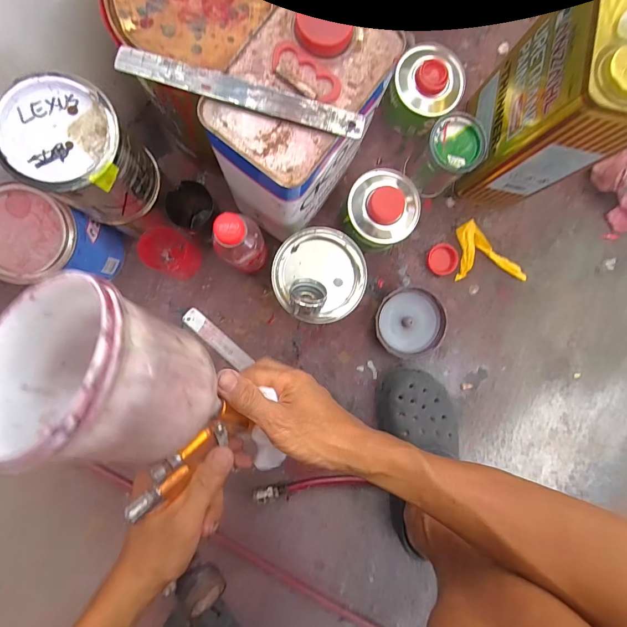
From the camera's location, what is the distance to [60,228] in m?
0.385

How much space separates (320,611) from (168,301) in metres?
0.526

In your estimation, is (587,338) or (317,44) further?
(587,338)

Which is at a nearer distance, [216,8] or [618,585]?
[618,585]

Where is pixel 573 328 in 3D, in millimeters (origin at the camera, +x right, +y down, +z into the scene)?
(426, 25, 582)

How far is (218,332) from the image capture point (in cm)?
53.0

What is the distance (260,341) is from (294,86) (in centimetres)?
34.3

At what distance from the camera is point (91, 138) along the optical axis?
31.4 cm

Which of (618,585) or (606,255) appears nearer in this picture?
(618,585)

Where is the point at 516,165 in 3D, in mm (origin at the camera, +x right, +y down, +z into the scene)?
(247, -180, 433)

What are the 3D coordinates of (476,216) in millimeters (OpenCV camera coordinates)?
(263, -156, 572)

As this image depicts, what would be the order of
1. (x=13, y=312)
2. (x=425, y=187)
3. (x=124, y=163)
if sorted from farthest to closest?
1. (x=425, y=187)
2. (x=124, y=163)
3. (x=13, y=312)

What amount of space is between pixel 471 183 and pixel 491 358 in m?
0.271

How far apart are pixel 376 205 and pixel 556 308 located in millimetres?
354

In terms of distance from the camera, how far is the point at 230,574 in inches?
20.40

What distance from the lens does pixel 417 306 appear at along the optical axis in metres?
0.534

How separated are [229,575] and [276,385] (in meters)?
0.378

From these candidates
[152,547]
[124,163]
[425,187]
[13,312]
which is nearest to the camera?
[13,312]

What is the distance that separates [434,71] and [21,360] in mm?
577

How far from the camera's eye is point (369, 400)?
55.0cm

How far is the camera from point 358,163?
55.5cm

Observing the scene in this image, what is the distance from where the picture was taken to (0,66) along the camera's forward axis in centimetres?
32.9

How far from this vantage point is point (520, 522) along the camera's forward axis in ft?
0.801
